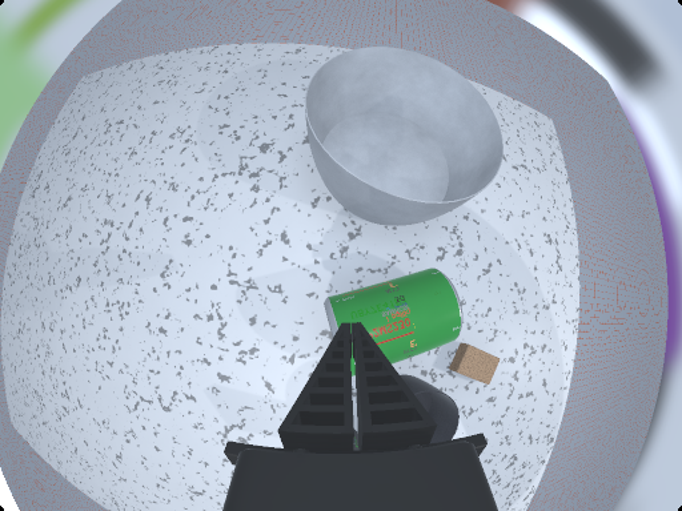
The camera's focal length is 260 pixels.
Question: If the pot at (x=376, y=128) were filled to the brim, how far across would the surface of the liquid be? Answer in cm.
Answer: 18.7 centimetres

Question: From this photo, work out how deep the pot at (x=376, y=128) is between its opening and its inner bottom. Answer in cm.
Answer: 10.0 centimetres

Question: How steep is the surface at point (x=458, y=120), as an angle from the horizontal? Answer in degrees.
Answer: 83 deg

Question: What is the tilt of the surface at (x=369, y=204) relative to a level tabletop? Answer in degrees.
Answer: 86 deg

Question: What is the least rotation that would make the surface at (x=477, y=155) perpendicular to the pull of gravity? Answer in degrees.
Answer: 84 deg

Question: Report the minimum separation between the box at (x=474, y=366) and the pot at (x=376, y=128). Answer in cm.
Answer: 14.0 centimetres

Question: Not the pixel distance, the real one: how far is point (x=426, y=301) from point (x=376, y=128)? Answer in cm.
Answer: 22.6 centimetres

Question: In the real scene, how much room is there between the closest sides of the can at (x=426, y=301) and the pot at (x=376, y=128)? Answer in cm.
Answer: 4.5 centimetres

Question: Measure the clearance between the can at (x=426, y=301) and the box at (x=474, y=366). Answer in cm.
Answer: 3.6 centimetres

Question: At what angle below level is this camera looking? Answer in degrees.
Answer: 78 deg

